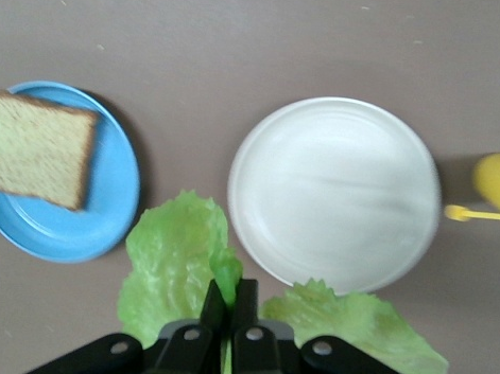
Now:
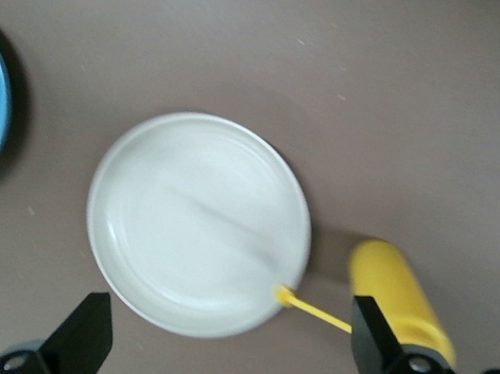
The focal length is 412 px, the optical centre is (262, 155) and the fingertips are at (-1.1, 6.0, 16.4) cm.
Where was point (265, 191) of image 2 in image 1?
[378, 147]
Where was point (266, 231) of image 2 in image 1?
[391, 181]
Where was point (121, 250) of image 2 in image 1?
[269, 244]
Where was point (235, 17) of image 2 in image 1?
[299, 8]
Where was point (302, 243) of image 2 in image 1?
[429, 178]
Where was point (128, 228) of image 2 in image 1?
[269, 223]
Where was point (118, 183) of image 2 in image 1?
[249, 189]
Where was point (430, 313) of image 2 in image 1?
out of view
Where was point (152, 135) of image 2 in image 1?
[264, 136]
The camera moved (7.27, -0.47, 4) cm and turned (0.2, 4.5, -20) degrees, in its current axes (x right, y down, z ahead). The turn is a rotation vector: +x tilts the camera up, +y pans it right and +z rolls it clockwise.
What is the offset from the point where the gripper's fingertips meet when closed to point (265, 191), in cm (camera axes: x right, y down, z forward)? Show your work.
Same point in image 1: (378, 147)
Lens distortion: small
With the camera's turn undone = (378, 147) rotated by (-0.2, -4.5, 20) degrees = (340, 182)
Parallax in x = 340 − 265 = 75 px
Pixels from centre = 340 − 262 = 78 px
Depth = (focal length × move right − pixels from centre × move ahead) ÷ parallax = (412 × 7.27 − 78 × 4) ÷ 75 = (2995.24 − 312) ÷ 75 = 2683.24 ÷ 75 = 35.8 cm
Right of the camera = (x − centre x) × depth ÷ focal length = (265 − 262) × 35.8 ÷ 412 = 0.3 cm
Down from the camera = (y − centre y) × depth ÷ focal length = (191 − 155) × 35.8 ÷ 412 = 3.1 cm
From the fingertips = (right, down, depth) − fingertips = (0.3, 3.1, 35.8) − (-1.1, 6.0, 16.4) = (1.4, -2.9, 19.4) cm
Between the fingers? no
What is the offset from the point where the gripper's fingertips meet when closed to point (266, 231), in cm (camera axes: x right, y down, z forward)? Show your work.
Same point in image 1: (391, 181)
Lens distortion: small
With the camera's turn undone = (391, 181) rotated by (-0.2, -4.5, 20) degrees = (340, 218)
Parallax in x = 340 − 266 = 74 px
Pixels from centre = 340 − 262 = 78 px
Depth = (focal length × move right − pixels from centre × move ahead) ÷ parallax = (412 × 7.27 − 78 × 4) ÷ 74 = (2995.24 − 312) ÷ 74 = 2683.24 ÷ 74 = 36.3 cm
Right of the camera = (x − centre x) × depth ÷ focal length = (266 − 262) × 36.3 ÷ 412 = 0.4 cm
Down from the camera = (y − centre y) × depth ÷ focal length = (231 − 155) × 36.3 ÷ 412 = 6.7 cm
From the fingertips = (right, down, depth) − fingertips = (0.4, 6.7, 36.3) − (-1.1, 6.0, 16.4) = (1.5, 0.7, 19.9) cm
Between the fingers? no
